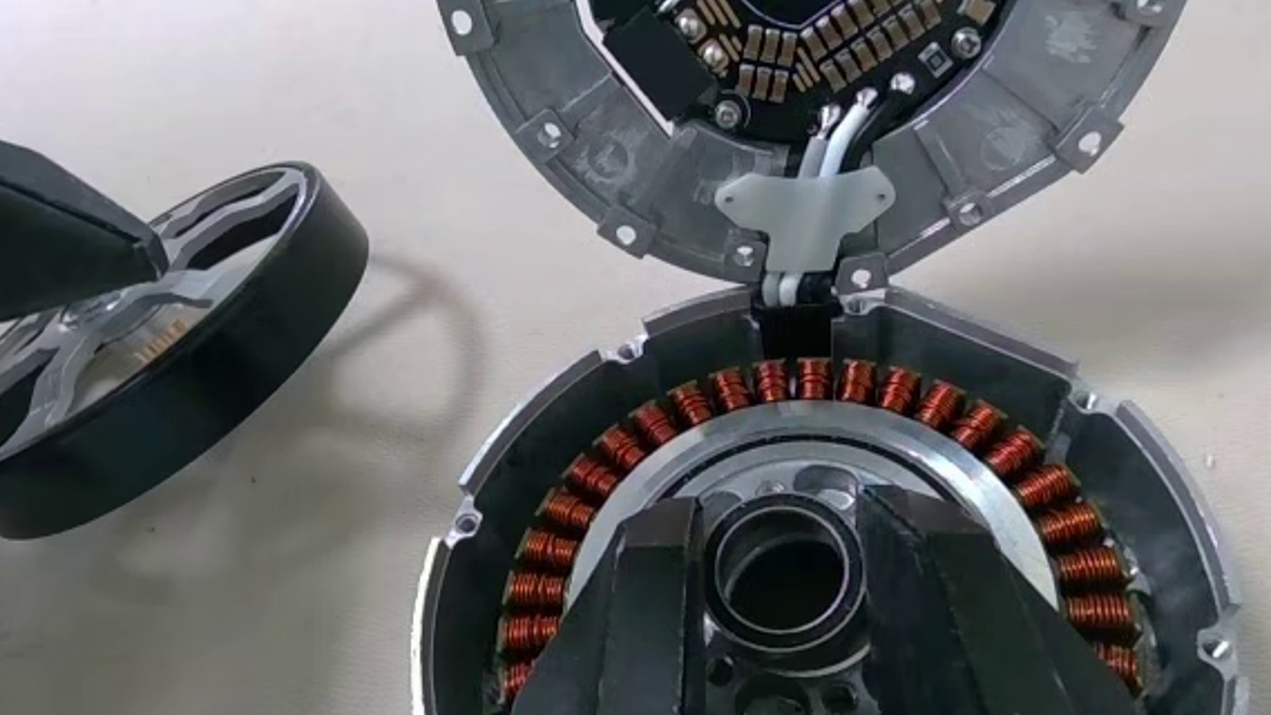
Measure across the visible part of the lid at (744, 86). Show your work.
Real span ≈ 8.2 cm
Edge pixels: (481, 86), (1138, 86)
Apparent span = 1138 − 481 = 657 px
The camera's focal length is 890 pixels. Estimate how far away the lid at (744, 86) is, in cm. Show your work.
Depth = focal length × real span ÷ apparent span = 890 × 8.2 ÷ 657 = 11.1 cm
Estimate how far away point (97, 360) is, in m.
0.148
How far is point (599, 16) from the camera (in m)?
0.110
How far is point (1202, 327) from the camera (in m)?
0.152
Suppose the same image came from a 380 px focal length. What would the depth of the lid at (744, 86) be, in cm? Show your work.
Depth = focal length × real span ÷ apparent span = 380 × 8.2 ÷ 657 = 4.7 cm
